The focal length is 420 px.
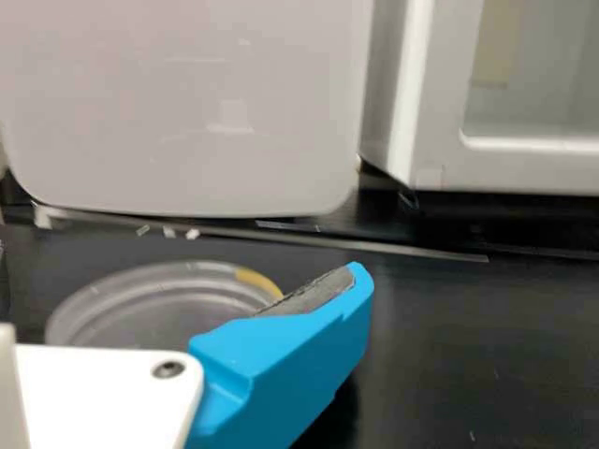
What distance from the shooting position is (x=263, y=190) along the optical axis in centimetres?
33.4

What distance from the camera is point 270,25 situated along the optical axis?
11.35 inches

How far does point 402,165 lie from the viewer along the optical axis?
31.6cm

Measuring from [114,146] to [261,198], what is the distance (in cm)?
12.0

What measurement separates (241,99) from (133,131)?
87 millimetres

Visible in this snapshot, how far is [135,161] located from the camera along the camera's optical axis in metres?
0.331

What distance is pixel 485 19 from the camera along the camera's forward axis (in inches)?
20.80

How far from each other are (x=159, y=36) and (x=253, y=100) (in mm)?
77

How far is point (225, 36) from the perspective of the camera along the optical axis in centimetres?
29.3

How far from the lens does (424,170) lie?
1.002ft

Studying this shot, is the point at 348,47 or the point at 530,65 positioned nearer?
the point at 348,47

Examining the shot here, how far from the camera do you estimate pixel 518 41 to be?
53.3 cm

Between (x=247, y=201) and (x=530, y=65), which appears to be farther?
(x=530, y=65)

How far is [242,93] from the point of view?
307 mm

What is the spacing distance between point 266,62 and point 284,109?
3.5 centimetres

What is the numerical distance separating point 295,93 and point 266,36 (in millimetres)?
42

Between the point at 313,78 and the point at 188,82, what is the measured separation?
3.54 inches

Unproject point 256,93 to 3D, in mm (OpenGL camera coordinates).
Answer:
(-31, 95, -307)

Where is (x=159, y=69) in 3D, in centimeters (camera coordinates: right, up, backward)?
(-10.0, 11.1, -30.4)

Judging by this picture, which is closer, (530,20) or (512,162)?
(512,162)

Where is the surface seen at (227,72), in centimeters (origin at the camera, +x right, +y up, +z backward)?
(-5.1, 10.8, -30.2)
